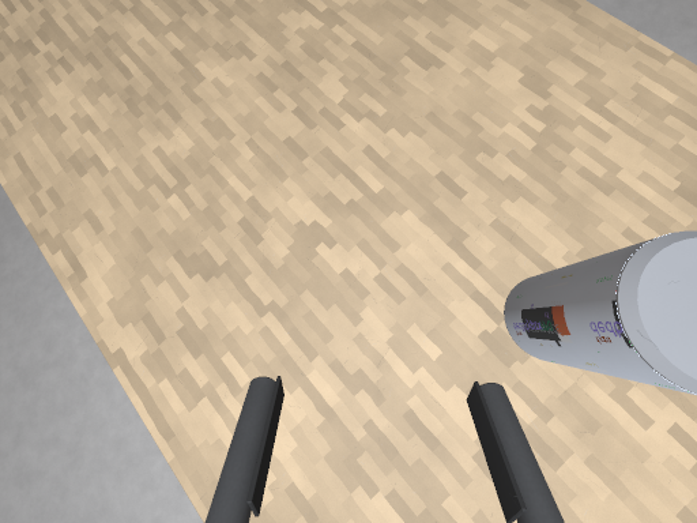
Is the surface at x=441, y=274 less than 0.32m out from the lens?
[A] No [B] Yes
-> [B]
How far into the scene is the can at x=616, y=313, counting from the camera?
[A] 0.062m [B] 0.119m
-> [B]
